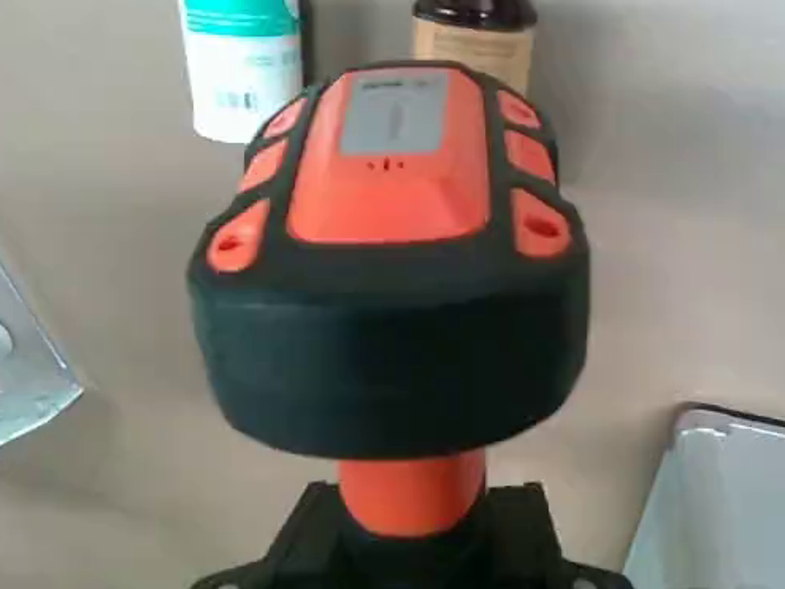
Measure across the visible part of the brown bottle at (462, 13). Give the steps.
Physical span ≈ 4.2 cm
Endpoints: (413, 13), (535, 13)
Apparent span = 535 − 413 = 122 px
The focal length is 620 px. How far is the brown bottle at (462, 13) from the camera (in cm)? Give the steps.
Distance from the camera = focal length × physical span / apparent span = 620 × 4.2 / 122 = 21.3 cm
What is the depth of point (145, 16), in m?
0.268
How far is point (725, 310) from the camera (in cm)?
27.7
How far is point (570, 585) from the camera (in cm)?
10.4
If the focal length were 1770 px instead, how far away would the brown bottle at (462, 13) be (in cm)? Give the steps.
Distance from the camera = focal length × physical span / apparent span = 1770 × 4.2 / 122 = 60.9 cm
